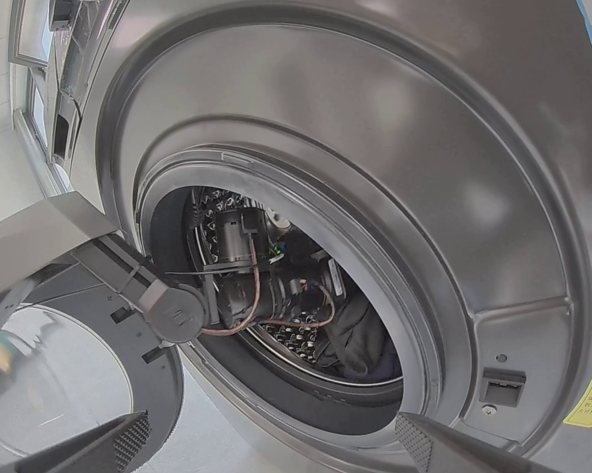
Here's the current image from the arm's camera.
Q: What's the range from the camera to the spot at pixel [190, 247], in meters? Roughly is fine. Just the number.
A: 0.32
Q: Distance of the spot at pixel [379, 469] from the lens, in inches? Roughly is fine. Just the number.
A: 8
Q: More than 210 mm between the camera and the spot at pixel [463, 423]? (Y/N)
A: N
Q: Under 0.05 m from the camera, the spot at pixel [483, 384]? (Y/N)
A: N
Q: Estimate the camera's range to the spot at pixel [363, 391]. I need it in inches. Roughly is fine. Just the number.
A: 11
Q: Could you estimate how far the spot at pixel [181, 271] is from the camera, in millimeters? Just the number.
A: 311
